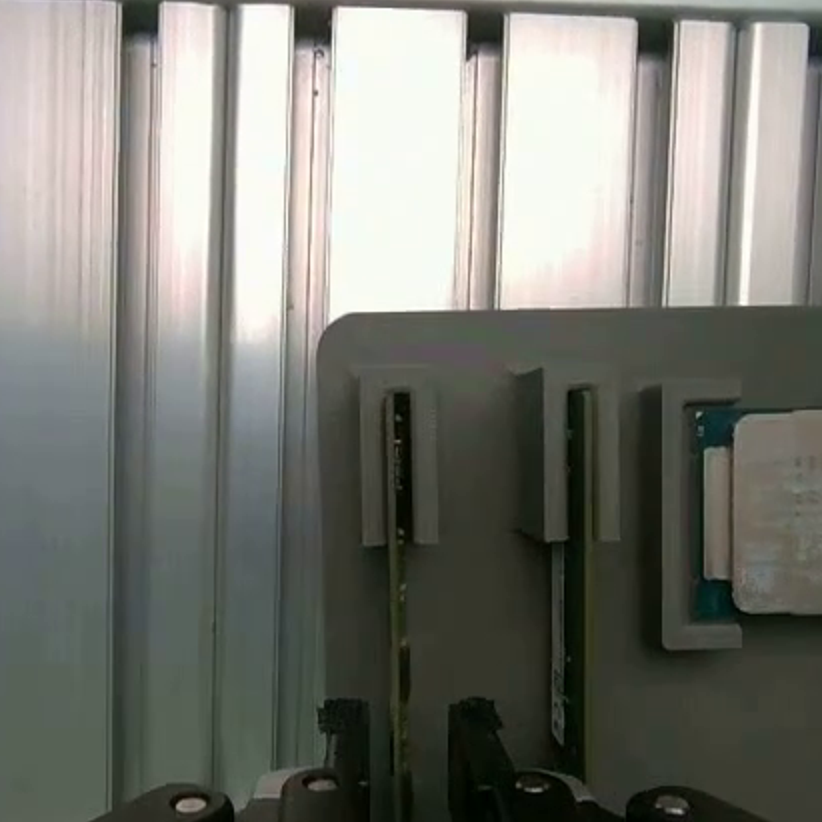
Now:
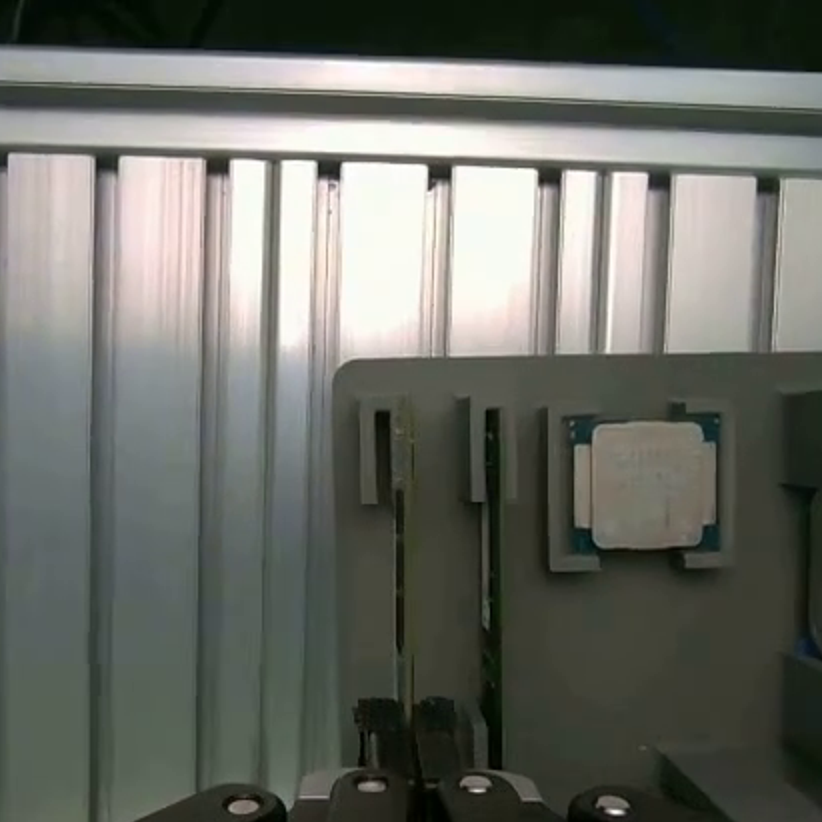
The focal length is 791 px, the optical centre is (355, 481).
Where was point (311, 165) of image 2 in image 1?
[285, 11]
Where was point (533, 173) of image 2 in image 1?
[629, 25]
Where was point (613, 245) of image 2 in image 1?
[752, 138]
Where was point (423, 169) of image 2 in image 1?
[459, 17]
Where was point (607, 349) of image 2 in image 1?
[742, 299]
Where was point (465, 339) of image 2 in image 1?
[523, 283]
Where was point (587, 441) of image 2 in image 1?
[724, 441]
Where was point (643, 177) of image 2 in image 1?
[800, 30]
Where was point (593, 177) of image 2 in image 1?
[722, 31]
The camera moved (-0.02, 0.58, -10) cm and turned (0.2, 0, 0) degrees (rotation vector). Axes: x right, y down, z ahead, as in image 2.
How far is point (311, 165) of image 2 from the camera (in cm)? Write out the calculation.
Same point in image 1: (285, 11)
Lens distortion: small
Without the rotation = (285, 11) rotated by (-0.2, 0, 0) degrees = (285, 15)
Parallax in y = 15 - 165 = -150 px
Pixels from centre = 15 - 481 = -466 px
Depth = (focal length * move down - pixels from centre * move ahead) / parallax = (791 * 0.58 - (-466) * (-10)) / (-150) = (458.78 - 4660) / (-150) = -4201.22 / (-150) = 28.0 cm
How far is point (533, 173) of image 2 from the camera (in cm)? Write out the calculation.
Same point in image 1: (629, 25)
Lens distortion: small
Without the rotation = (629, 25) rotated by (-0.2, 0, 0) degrees = (628, 29)
Parallax in y = 29 - 173 = -144 px
Pixels from centre = 29 - 481 = -452 px
Depth = (focal length * move down - pixels from centre * move ahead) / parallax = (791 * 0.58 - (-452) * (-10)) / (-144) = (458.78 - 4520) / (-144) = -4061.22 / (-144) = 28.2 cm
